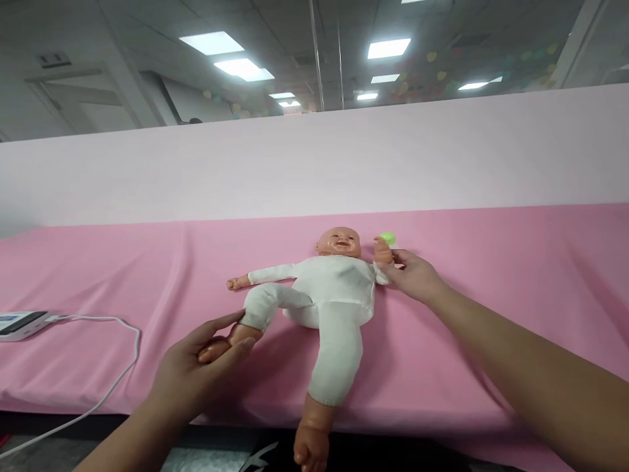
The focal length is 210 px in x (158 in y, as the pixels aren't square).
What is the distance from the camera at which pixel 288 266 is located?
509mm

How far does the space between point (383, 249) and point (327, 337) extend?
0.213 m

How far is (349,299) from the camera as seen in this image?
35.1 centimetres

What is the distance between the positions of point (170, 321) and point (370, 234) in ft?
1.924

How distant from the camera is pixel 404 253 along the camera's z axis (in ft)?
1.260

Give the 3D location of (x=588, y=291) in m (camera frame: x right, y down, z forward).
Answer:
(0.537, 0.145, 0.364)

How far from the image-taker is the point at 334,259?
45.8 cm

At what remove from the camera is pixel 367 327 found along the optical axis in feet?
1.175

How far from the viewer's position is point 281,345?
34.4 centimetres

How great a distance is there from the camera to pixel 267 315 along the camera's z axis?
307 mm

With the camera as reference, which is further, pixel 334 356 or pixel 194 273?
pixel 194 273

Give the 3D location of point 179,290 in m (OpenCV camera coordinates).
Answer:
(-0.324, 0.175, 0.542)

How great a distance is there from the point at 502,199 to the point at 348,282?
1.431 meters

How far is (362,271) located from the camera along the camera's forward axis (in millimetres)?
429

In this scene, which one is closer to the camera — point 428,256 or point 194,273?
point 428,256

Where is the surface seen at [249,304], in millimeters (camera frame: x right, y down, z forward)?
(-95, 135, 321)

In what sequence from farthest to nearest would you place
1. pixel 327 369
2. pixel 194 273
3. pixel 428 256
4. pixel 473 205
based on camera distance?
pixel 473 205 > pixel 194 273 > pixel 428 256 > pixel 327 369

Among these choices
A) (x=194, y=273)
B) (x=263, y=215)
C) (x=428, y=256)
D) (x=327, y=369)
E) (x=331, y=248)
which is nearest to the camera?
(x=327, y=369)

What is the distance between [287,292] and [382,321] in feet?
0.602

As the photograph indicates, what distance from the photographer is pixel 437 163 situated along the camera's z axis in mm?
1083

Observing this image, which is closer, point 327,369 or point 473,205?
point 327,369

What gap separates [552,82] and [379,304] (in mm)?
2536

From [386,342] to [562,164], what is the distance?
2154 mm
